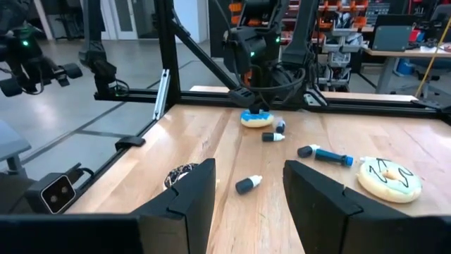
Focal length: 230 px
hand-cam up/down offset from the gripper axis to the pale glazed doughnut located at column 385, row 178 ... down 13.6 cm
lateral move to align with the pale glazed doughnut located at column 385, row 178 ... right 23.0 cm
